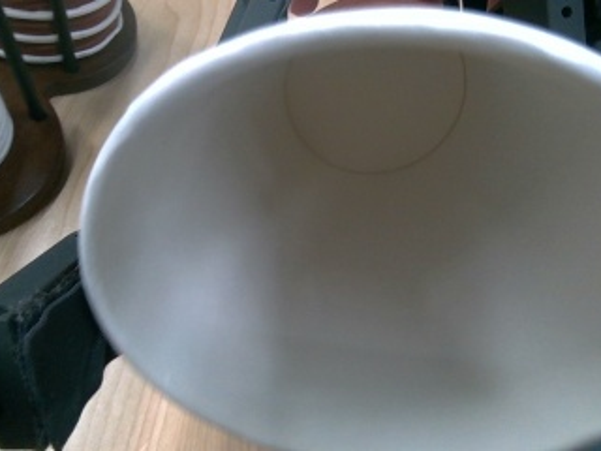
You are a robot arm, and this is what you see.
camera to the surface at 59,335 distance pls
Answer: I'd say 2.2 inches.
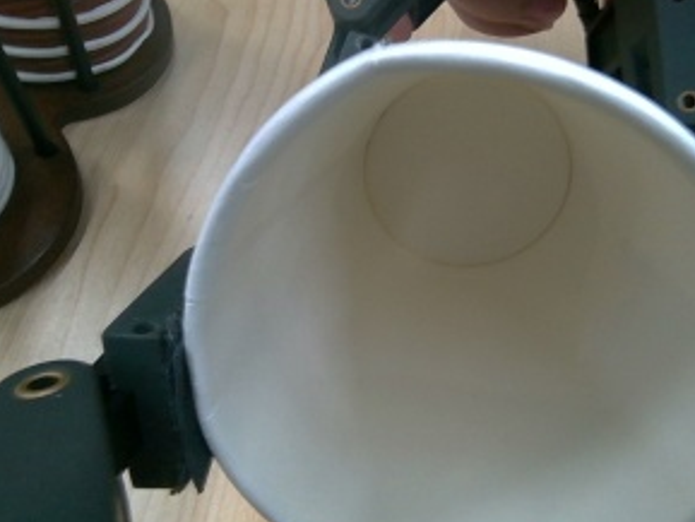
camera to the cup at 474,309 distance pls
Answer: I'd say 4.5 inches.
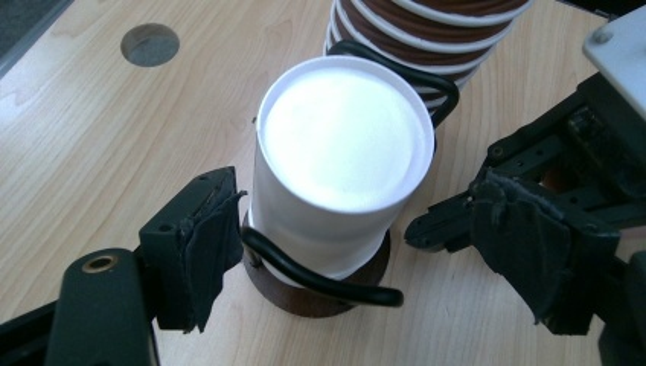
camera to the surface at 360,311 distance pls
Answer: I'd say 9.1 inches.
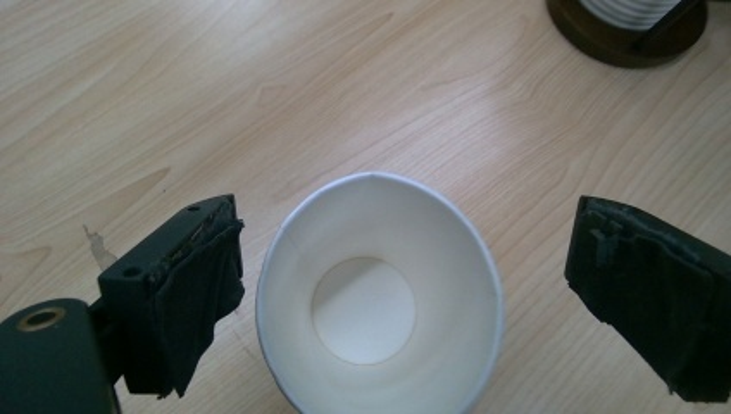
camera to the cup at 380,299 distance pls
Answer: I'd say 7.7 inches.
